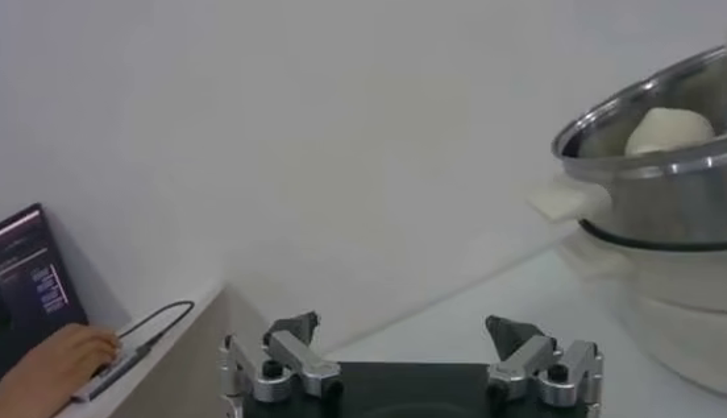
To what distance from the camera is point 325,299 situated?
74.2 centimetres

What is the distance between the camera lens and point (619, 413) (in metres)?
0.371

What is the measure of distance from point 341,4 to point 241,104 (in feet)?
0.694

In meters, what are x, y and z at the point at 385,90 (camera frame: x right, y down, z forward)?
(0.033, -0.179, 0.657)

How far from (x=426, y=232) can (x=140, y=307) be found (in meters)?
0.518

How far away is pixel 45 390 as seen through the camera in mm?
472

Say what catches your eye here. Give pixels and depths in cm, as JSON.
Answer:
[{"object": "laptop", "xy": [16, 288], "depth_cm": 73.7}]

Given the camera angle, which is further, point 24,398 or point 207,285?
point 207,285

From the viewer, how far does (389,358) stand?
2.104 feet

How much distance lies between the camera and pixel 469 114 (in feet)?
2.153

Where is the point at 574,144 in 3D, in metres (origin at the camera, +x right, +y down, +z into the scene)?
(0.213, -0.065, 0.424)

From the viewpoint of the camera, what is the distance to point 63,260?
76.7 centimetres

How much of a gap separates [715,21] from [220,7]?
2.377ft

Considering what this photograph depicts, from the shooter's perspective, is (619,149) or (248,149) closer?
(619,149)

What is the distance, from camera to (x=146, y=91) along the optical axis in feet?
2.251

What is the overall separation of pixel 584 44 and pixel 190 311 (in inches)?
27.04

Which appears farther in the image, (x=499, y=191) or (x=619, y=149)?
(x=499, y=191)

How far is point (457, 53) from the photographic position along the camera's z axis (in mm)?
638
